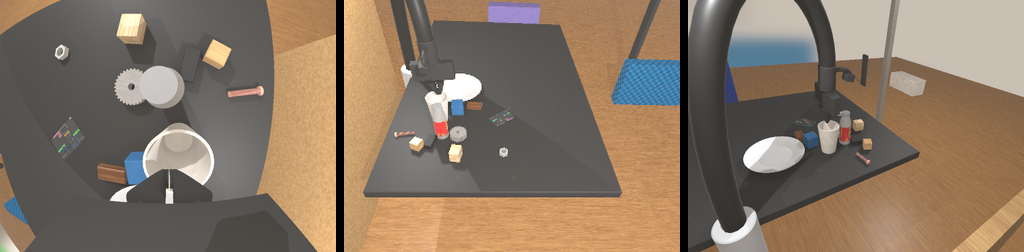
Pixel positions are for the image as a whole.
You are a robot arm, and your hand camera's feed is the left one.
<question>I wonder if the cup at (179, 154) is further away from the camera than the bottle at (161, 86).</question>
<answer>yep</answer>
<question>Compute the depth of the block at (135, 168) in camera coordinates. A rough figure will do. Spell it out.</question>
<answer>nine inches</answer>
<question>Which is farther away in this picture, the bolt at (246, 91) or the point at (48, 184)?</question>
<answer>the point at (48, 184)</answer>
